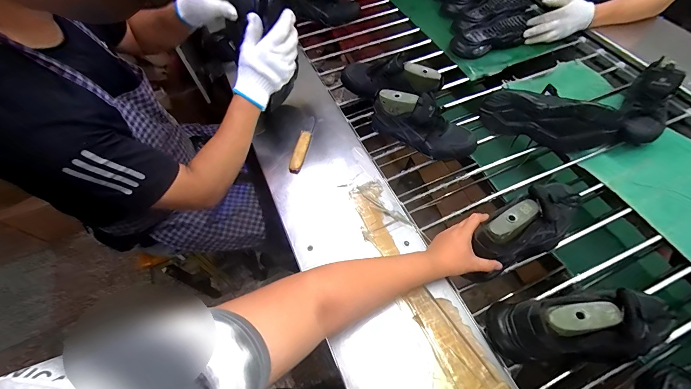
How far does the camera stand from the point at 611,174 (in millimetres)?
716

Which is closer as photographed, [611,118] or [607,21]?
[611,118]

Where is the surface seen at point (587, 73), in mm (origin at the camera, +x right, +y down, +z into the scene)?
(730, -365, 915)

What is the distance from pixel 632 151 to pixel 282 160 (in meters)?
0.862

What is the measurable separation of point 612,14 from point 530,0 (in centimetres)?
26.4

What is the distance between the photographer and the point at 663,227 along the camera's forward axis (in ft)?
2.090

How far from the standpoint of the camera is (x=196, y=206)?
59.8cm

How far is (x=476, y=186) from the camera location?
1138mm

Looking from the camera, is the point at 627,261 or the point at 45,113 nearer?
the point at 45,113

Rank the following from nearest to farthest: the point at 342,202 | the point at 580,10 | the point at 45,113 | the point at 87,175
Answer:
the point at 45,113 → the point at 87,175 → the point at 342,202 → the point at 580,10

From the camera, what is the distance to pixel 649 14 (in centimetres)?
97.3

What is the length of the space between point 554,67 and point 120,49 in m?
1.233

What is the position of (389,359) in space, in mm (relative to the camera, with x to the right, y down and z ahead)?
(72, 271, 498)

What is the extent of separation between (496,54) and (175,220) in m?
1.073

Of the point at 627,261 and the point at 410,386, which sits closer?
the point at 410,386

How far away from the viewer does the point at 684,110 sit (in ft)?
2.700

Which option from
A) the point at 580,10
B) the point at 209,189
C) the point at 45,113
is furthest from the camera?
the point at 580,10

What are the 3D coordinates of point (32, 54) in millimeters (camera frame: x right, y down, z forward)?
(-459, -205, 444)

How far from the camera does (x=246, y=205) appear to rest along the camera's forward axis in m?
0.870

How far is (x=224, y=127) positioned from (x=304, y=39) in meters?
0.690

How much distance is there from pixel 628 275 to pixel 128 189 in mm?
1362

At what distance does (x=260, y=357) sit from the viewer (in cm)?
28.5

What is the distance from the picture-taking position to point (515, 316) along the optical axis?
492 millimetres
